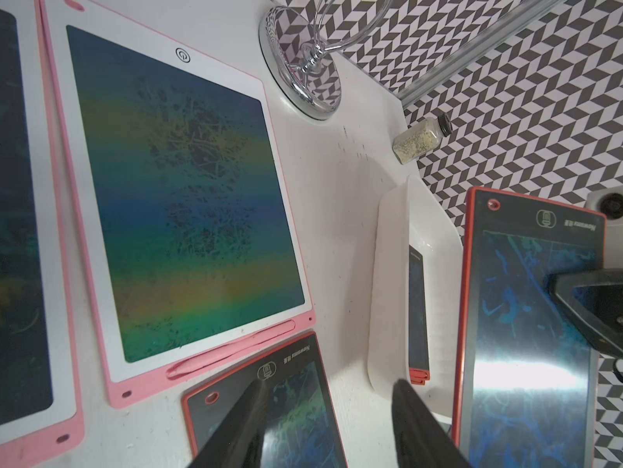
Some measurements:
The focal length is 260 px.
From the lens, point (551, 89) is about 56.5 cm away.
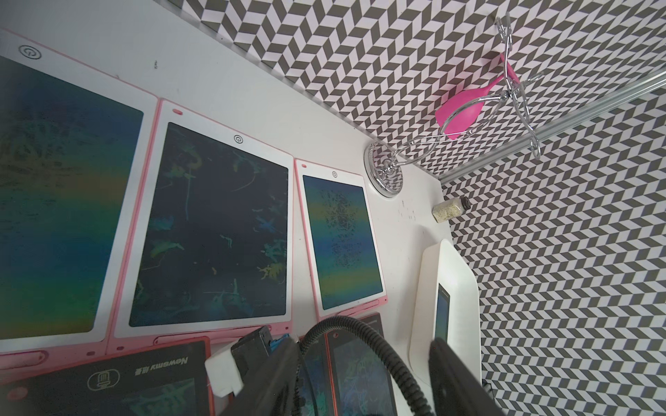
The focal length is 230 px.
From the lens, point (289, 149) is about 44.4 cm away.
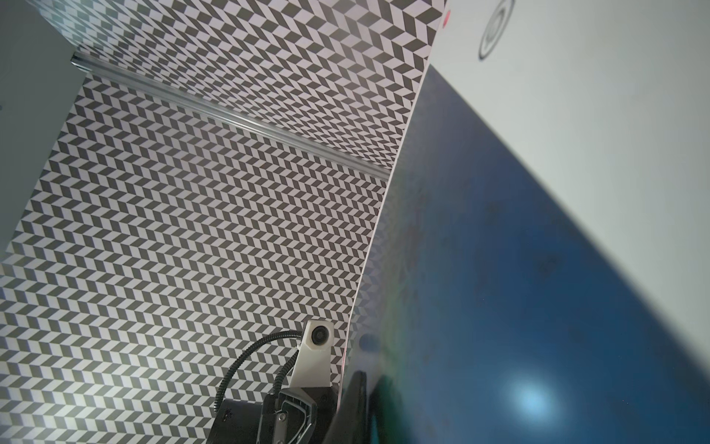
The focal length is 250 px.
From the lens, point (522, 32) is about 6.3 cm away.
